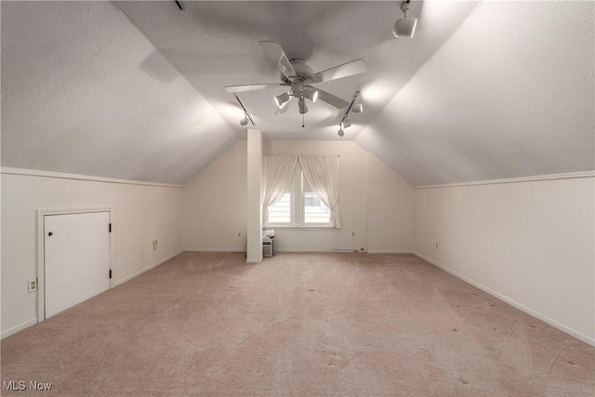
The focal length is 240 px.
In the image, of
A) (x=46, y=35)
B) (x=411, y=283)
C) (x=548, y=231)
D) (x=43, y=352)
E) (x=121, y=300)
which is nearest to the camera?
(x=46, y=35)

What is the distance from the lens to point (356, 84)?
280 cm

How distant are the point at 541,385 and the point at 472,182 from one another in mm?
2737

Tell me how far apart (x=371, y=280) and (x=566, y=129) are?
2875mm

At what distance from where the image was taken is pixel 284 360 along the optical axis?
6.48 ft

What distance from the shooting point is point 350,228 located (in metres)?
5.76

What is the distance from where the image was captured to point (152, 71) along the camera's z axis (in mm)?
2371

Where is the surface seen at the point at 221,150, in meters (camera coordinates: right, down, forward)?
(-1.75, -1.11, 5.46)

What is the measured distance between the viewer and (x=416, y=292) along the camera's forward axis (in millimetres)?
3369

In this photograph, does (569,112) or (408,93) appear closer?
(569,112)

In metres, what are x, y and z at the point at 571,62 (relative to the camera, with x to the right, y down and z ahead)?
(1.86, -0.92, 1.61)

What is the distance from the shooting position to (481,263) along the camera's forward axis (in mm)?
3547

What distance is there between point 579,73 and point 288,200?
4.79 meters

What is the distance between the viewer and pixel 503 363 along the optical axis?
194cm

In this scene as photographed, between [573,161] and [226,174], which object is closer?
[573,161]

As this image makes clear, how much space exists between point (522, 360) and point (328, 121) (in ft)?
12.4

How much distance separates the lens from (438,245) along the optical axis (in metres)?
4.69

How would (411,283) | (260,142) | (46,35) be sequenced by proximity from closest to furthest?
(46,35)
(411,283)
(260,142)

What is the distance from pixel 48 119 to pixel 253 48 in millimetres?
1933

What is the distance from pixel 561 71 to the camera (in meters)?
1.68

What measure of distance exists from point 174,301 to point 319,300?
189cm

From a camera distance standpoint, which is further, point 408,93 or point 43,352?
point 408,93

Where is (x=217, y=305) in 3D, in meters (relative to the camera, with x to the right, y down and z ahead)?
(-1.01, 1.34, 2.97)
